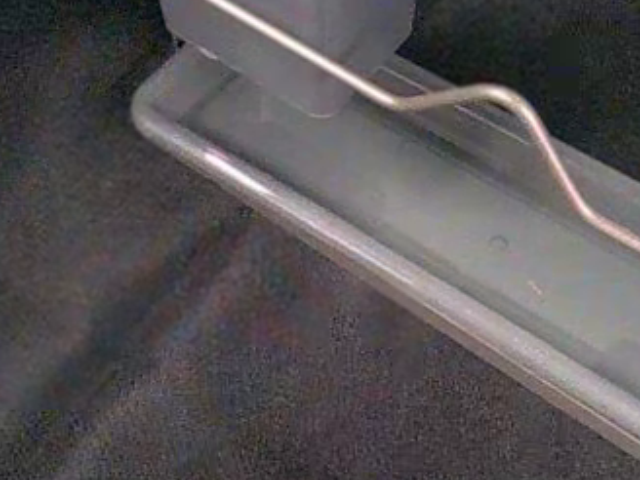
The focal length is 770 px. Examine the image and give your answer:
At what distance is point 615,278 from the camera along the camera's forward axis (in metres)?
0.219

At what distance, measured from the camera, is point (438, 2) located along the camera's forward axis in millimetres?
288

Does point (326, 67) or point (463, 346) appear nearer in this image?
point (326, 67)

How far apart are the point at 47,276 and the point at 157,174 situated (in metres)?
0.047

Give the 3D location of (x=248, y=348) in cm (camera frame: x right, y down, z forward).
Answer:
(-2.1, 3.1, 21.9)

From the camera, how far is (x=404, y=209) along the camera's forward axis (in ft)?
0.757

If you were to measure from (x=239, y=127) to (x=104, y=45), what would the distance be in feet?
0.223

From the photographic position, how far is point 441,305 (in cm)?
21.0

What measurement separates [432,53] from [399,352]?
0.113m

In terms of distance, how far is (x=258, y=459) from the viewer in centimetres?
20.4

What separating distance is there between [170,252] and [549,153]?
0.130m

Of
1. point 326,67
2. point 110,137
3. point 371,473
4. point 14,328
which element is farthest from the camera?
point 110,137

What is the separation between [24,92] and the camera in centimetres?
26.4

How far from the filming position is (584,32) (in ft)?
0.921

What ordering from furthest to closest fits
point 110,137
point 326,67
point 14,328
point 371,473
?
point 110,137 > point 14,328 > point 371,473 > point 326,67

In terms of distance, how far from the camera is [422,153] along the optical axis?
0.790ft

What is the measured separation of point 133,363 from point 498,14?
0.583ft

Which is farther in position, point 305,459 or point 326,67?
point 305,459

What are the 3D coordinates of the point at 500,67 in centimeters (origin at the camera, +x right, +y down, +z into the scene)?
(6.2, -5.9, 27.2)

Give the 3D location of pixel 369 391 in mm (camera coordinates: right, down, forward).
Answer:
(14, 42, 213)

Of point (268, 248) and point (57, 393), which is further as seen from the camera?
point (268, 248)

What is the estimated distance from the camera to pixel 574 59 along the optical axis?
27.4 centimetres

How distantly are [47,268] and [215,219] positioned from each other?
2.10 inches
